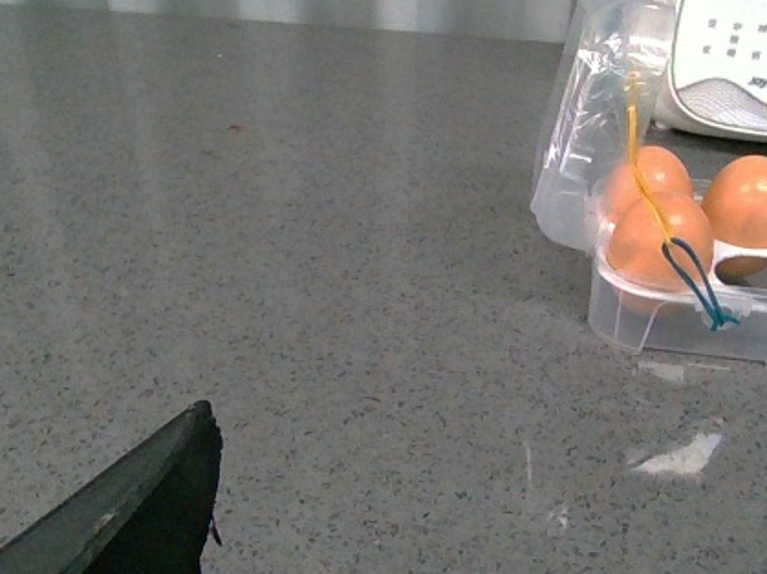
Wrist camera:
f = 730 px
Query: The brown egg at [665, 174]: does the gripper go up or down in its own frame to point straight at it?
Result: down
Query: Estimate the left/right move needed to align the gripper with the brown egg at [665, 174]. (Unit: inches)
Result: right: 3.4
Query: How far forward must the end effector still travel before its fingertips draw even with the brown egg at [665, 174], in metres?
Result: 0.229
